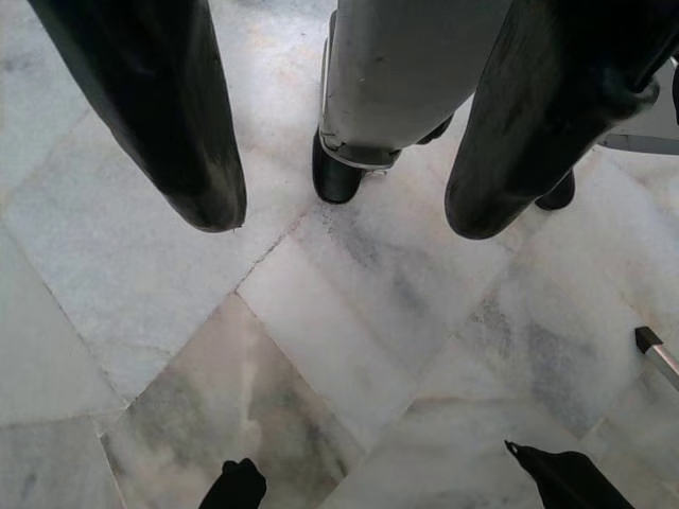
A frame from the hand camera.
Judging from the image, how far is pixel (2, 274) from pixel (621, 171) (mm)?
Around 915 mm, point to point.
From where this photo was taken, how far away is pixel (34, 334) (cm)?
Approximately 59.2 cm.
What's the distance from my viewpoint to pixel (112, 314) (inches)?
Looks like 23.4 in.
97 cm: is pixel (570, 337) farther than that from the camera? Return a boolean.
false
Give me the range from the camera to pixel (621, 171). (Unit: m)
Estimated at 0.625 m.
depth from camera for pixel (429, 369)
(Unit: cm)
62.0 cm or so.
